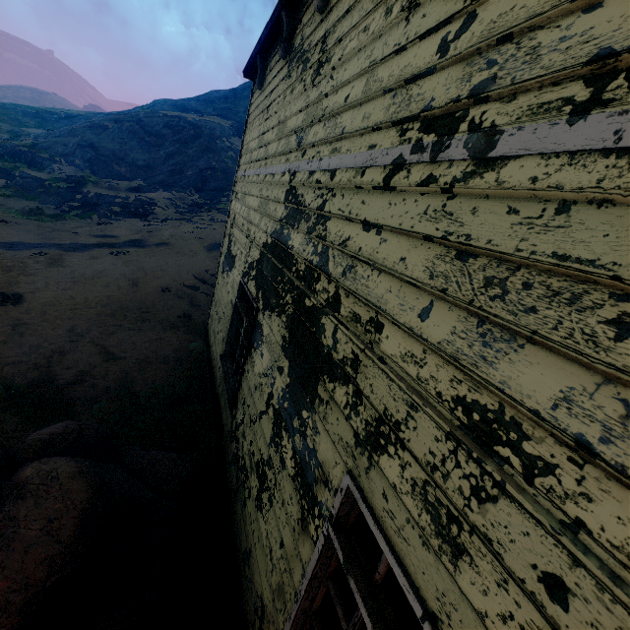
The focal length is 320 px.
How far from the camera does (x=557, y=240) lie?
948mm

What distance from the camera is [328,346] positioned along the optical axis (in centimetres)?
215

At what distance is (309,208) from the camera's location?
9.29 feet

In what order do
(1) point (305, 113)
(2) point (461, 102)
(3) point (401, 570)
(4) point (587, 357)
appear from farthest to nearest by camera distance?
(1) point (305, 113) > (2) point (461, 102) > (3) point (401, 570) > (4) point (587, 357)

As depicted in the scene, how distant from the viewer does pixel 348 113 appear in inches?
94.7

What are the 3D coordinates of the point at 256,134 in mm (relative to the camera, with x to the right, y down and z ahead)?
(-1084, -3344, 5832)

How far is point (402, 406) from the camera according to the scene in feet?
4.70

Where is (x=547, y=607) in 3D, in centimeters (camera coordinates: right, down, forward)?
(62, 78, 84)

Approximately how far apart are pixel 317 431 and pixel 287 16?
5338 millimetres

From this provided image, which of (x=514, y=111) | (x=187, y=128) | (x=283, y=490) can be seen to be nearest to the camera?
(x=514, y=111)

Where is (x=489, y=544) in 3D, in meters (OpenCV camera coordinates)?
(0.56, 0.74, 1.01)

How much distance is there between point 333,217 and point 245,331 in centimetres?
279

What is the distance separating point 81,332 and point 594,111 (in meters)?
10.5

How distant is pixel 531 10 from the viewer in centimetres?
113

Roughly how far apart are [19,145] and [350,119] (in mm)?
38170

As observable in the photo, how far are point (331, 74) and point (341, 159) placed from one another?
3.69ft

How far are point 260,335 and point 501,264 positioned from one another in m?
3.00

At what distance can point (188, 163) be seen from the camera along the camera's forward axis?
91.2ft

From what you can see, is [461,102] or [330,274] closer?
[461,102]

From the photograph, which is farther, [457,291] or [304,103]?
[304,103]

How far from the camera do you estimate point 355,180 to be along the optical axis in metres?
2.13

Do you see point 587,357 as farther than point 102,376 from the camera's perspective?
No

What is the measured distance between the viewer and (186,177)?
2570 cm
